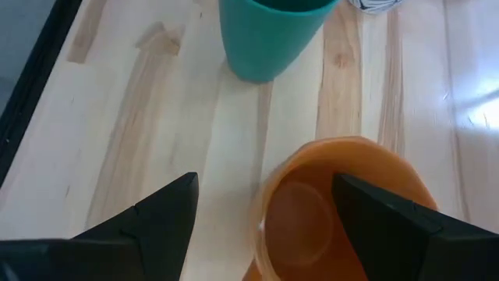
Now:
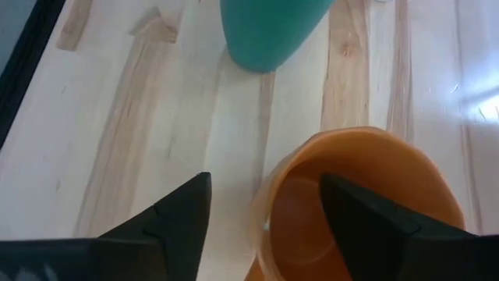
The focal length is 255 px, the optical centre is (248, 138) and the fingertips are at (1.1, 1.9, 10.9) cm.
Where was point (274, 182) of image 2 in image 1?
[270, 186]
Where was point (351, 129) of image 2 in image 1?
[338, 139]
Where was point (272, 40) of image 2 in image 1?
[269, 55]
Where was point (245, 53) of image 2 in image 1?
[244, 65]
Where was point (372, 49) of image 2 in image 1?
[364, 60]
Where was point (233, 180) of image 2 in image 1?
[232, 186]
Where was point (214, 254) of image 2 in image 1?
[214, 255]
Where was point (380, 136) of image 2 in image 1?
[364, 144]
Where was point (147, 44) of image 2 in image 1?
[152, 56]
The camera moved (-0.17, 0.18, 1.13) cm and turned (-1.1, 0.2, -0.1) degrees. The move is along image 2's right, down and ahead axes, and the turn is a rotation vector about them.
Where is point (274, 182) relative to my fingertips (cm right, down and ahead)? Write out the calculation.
In image 1: (270, 186)
Lens distortion: small
Without the rotation = (270, 186) rotated by (1.1, -0.2, 0.1) degrees = (269, 181)
Disparity in x = 269 - 274 = -5 px, too small to triangulate
Depth by eye ≈ 10.2 cm
Right of the camera = (x - centre x) × depth / focal length = (274 - 248) × 10.2 / 255 = 1.0 cm
Down from the camera = (y - centre y) × depth / focal length = (182 - 138) × 10.2 / 255 = 1.8 cm
From the fingertips = (right, down, depth) - fingertips = (1.0, 1.8, 10.2) - (1.1, 1.9, 10.9) = (-0.1, -0.1, -0.7) cm
Between the fingers? yes
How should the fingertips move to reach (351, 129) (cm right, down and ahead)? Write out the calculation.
In image 1: (338, 139)
Lens distortion: small
Without the rotation = (338, 139) rotated by (1.1, -0.2, 0.1) degrees = (337, 134)
Disparity in x = 337 - 351 = -14 px
Pixels from centre = 337 - 248 = 89 px
Depth = (focal length × move right - pixels from centre × move ahead) / disparity = (255 × (-0.17) - 89 × 1.13) / (-14) = (-43.35 - 100.57) / (-14) = -143.92 / (-14) = 10.3 cm
Right of the camera = (x - centre x) × depth / focal length = (351 - 248) × 10.3 / 255 = 4.2 cm
Down from the camera = (y - centre y) × depth / focal length = (129 - 138) × 10.3 / 255 = -0.4 cm
From the fingertips = (right, down, depth) - fingertips = (4.2, -0.4, 10.3) - (1.1, 1.9, 10.9) = (3.1, -2.3, -0.6) cm
Between the fingers? no
